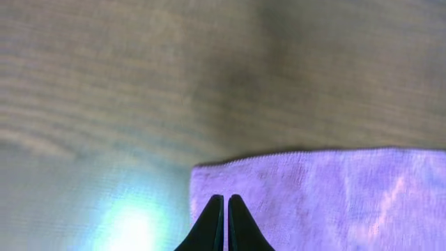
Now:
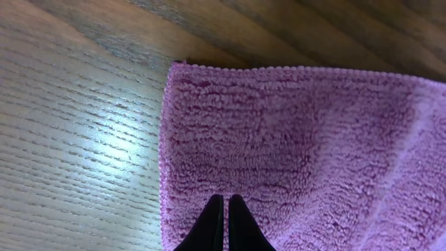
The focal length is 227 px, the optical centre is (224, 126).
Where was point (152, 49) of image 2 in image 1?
[182, 164]
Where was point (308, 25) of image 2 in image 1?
[246, 141]
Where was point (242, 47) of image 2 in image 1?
[220, 156]
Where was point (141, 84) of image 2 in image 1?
[179, 180]
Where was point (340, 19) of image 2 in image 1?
[259, 136]
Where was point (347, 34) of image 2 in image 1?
[264, 141]
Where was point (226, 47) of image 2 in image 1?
[213, 157]
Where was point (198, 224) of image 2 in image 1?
on the gripper
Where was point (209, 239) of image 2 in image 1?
on the gripper
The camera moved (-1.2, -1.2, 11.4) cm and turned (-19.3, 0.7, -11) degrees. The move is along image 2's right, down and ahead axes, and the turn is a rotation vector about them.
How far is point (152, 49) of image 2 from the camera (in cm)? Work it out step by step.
Same point in image 1: (182, 164)
Lens distortion: small
Without the rotation = (182, 164) rotated by (19.3, -0.7, 11) degrees = (180, 78)
Disparity in y = 78 - 49 = 29 px
Pixels from centre = 78 - 126 = -48 px
Depth = (focal length × move down - pixels from centre × move ahead) / disparity = (227 × (-1.2) - (-48) × 11.4) / 29 = (-272.4 - (-547.2)) / 29 = 274.8 / 29 = 9.5 cm
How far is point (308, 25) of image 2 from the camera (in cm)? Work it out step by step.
Same point in image 1: (246, 141)
Lens distortion: small
Without the rotation = (246, 141) rotated by (19.3, -0.7, 11) degrees = (248, 67)
Disparity in x = 248 - 308 = -60 px
Pixels from centre = 248 - 224 = 24 px
Depth = (focal length × move right - pixels from centre × move ahead) / disparity = (227 × (-1.2) - 24 × 11.4) / (-60) = (-272.4 - 273.6) / (-60) = -546 / (-60) = 9.1 cm
